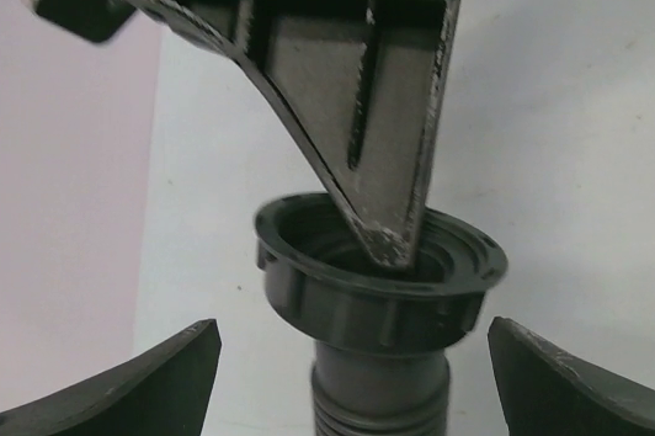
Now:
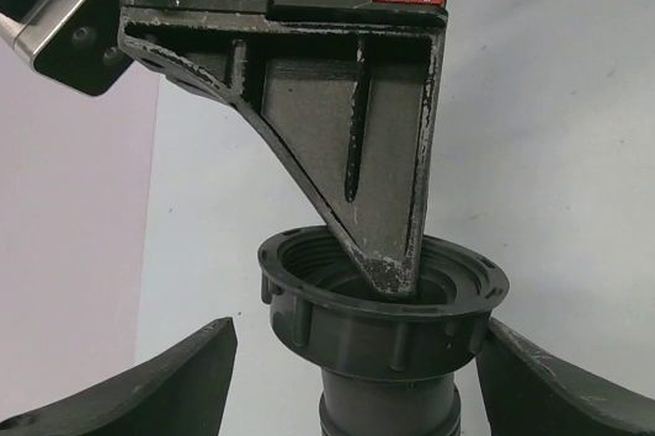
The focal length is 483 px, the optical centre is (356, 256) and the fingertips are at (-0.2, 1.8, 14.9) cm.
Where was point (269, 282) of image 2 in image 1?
[262, 249]
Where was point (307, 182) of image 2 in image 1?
[309, 147]
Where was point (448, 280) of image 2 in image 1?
[447, 256]
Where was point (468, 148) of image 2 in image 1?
[478, 121]
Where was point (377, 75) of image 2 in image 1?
[387, 38]
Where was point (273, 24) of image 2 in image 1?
out of view
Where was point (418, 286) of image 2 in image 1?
[417, 259]
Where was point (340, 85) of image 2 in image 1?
[348, 47]
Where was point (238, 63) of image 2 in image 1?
[243, 18]
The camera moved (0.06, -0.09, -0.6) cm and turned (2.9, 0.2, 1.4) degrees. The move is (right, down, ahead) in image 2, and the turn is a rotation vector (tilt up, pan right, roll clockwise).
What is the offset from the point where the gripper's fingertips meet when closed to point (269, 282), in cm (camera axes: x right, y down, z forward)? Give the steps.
In image 1: (262, 249)
Lens distortion: small
Without the rotation = (262, 249) rotated by (-2.9, -0.2, -1.4) degrees = (260, 276)
Parallax in x = 260 - 269 = -9 px, too small to triangulate
Depth by eye ≈ 13.2 cm
Right of the camera = (x - centre x) × depth / focal length = (269 - 356) × 13.2 / 483 = -2.4 cm
Down from the camera = (y - centre y) × depth / focal length = (282 - 256) × 13.2 / 483 = 0.7 cm
Offset = (right, down, depth) - fingertips = (-2.4, 0.7, 13.2) - (-0.2, 1.8, 14.9) = (-2.2, -1.1, -1.7) cm
If I closed now, would that point be between the fingertips? no
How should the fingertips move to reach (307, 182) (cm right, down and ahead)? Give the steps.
In image 1: (309, 147)
Lens distortion: small
Without the rotation = (309, 147) rotated by (-2.9, -0.2, -1.4) degrees = (305, 174)
Parallax in y = 174 - 182 = -8 px, too small to triangulate
Depth by eye ≈ 14.2 cm
Right of the camera = (x - centre x) × depth / focal length = (307 - 356) × 14.2 / 483 = -1.4 cm
Down from the camera = (y - centre y) × depth / focal length = (182 - 256) × 14.2 / 483 = -2.2 cm
Offset = (right, down, depth) - fingertips = (-1.4, -2.2, 14.2) - (-0.2, 1.8, 14.9) = (-1.2, -4.0, -0.7) cm
If I closed now, would that point be between the fingertips? no
